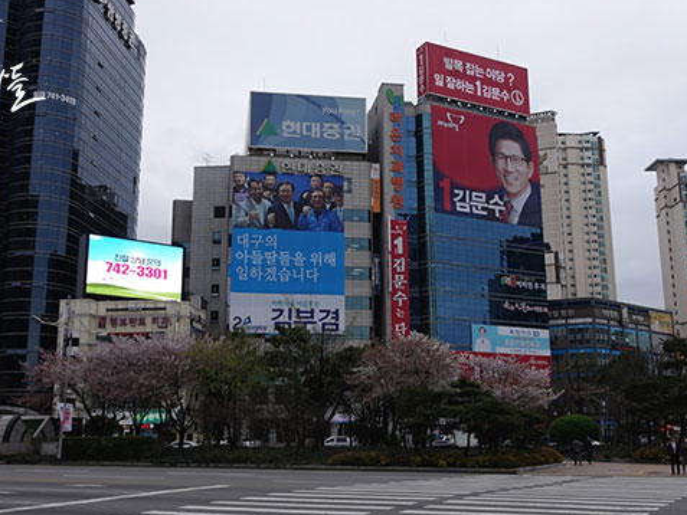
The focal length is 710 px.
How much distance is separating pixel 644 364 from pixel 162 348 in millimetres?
45477

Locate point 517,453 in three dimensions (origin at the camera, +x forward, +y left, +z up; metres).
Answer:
(34.20, -8.44, -9.55)

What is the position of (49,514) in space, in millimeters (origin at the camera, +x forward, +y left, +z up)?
(15042, 6199, -5437)

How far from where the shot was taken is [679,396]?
126 feet

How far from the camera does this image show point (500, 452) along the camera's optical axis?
34305 mm

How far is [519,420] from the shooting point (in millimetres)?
32720

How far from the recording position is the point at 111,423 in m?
50.7

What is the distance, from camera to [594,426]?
43.9 m

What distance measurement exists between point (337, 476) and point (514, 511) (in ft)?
45.5

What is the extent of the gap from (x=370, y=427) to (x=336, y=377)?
510cm

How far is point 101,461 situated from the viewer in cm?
4036

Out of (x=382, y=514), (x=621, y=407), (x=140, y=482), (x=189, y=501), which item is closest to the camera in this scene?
(x=382, y=514)

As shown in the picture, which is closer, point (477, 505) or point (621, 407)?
point (477, 505)

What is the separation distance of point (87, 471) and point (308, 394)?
50.0ft

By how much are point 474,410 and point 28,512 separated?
22021mm

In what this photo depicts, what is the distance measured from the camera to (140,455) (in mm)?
40490

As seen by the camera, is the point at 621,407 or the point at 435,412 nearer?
the point at 435,412

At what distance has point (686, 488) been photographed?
70.6ft

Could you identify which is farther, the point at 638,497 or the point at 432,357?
the point at 432,357

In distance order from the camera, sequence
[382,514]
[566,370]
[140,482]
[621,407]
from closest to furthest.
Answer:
[382,514] → [140,482] → [621,407] → [566,370]

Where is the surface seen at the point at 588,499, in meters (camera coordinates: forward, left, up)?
(17.79, -6.18, -6.14)

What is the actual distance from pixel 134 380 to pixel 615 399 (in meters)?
35.8

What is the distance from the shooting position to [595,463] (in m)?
38.1
